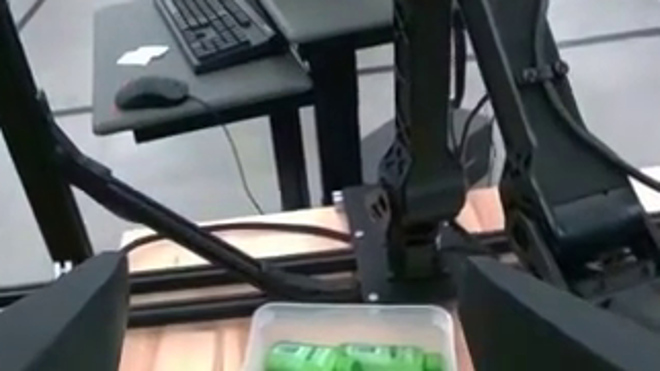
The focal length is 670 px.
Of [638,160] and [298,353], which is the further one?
[638,160]

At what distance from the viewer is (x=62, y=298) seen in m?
0.081

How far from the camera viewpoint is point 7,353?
65 mm

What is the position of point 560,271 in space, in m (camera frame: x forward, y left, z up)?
(0.435, -0.140, -0.053)

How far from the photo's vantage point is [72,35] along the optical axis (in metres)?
3.522

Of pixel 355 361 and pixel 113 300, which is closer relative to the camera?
pixel 113 300

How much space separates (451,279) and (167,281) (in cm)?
31.7

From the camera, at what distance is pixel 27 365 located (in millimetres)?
64

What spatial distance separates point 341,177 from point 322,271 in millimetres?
424

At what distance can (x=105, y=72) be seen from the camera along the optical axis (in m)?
1.142

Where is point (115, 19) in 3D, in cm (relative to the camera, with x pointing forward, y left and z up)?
(135.1, 45.6, 35.4)

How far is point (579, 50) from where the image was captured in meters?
3.062

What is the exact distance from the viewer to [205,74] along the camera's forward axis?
1091mm

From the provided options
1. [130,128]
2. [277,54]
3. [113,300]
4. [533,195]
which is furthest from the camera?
[277,54]

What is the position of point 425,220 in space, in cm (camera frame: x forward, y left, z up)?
(67.5, -9.1, -3.4)

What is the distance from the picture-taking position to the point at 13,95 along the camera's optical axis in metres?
0.553

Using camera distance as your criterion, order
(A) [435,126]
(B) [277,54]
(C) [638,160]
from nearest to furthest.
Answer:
(A) [435,126] → (B) [277,54] → (C) [638,160]

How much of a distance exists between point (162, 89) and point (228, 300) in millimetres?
434

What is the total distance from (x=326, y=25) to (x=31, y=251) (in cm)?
160.4

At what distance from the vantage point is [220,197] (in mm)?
2317

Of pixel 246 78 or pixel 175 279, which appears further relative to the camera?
pixel 246 78

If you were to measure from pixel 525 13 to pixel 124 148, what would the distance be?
94.82 inches

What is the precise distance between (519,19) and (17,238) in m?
2.183
